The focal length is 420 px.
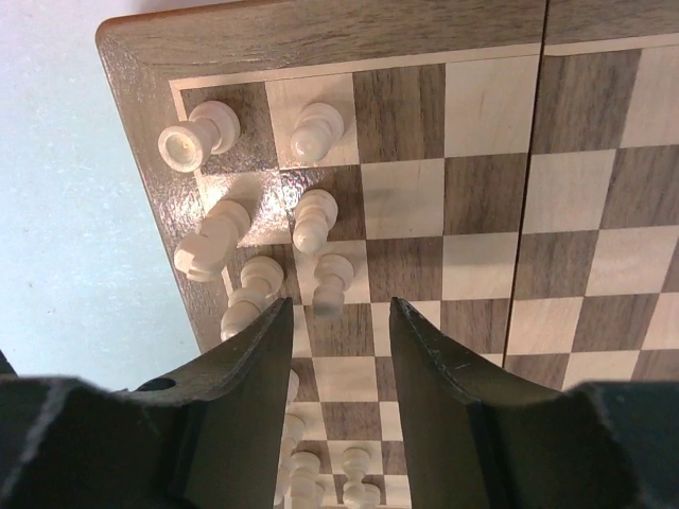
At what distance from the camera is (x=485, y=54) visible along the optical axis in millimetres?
128

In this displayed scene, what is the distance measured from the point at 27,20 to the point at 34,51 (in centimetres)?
1.0

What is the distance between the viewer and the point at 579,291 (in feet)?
0.552

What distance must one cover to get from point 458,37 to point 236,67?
72 millimetres

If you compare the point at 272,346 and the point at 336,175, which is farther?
the point at 336,175

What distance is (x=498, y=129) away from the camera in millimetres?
139

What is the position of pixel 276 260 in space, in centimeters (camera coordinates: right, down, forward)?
(-2.8, 0.1, 17.2)

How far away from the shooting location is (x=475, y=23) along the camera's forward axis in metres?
0.124

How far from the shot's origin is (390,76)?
134mm

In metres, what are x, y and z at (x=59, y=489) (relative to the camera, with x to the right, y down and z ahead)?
(-0.023, 0.019, 0.034)

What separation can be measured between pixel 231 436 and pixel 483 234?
0.121m

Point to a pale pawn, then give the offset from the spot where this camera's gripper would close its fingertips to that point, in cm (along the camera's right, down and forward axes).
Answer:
(331,282), offset (-0.4, -0.7, 1.2)

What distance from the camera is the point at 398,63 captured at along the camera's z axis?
0.131 meters

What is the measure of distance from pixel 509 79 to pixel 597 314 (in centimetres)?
10.6

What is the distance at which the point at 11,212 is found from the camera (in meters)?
0.199

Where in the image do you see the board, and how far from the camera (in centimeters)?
[139,64], 13.8 centimeters

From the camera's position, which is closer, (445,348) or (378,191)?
(445,348)

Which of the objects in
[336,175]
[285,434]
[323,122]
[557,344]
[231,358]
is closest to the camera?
[231,358]

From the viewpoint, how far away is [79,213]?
7.74 inches
